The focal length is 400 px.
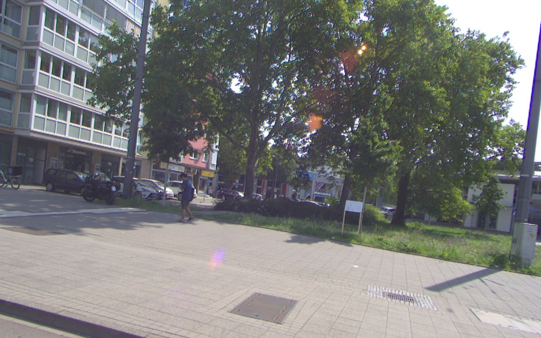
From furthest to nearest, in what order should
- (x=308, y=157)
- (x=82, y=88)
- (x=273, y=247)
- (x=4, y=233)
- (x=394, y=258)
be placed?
(x=308, y=157) → (x=82, y=88) → (x=394, y=258) → (x=273, y=247) → (x=4, y=233)

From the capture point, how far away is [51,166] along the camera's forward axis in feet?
91.8

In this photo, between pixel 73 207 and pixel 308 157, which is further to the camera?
pixel 308 157

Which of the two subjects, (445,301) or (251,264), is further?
(251,264)

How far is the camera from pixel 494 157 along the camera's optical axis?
3559cm

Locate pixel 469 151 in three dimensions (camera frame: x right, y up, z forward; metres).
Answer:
(14.62, 1.23, 30.35)

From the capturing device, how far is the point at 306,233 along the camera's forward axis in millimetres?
14228

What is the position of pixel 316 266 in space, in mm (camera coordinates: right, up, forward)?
(1042, -2122, 8919)

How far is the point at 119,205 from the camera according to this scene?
16.6 m

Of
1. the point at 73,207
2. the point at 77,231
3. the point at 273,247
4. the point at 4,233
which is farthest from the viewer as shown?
the point at 73,207

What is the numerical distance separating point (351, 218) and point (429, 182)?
39.0 feet

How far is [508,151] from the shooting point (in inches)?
1380

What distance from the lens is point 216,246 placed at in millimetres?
9828

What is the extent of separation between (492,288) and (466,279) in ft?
2.63

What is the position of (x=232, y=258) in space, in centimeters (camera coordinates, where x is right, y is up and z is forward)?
(-83, -191, 864)

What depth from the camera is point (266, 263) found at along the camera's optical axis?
8536 millimetres

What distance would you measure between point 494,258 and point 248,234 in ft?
25.8

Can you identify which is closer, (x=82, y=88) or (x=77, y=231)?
(x=77, y=231)

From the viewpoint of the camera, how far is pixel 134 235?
1006 centimetres

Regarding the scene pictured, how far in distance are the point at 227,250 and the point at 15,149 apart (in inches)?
888

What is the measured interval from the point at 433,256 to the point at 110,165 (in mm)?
28987

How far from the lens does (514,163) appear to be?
114 feet

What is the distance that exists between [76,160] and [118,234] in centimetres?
2500
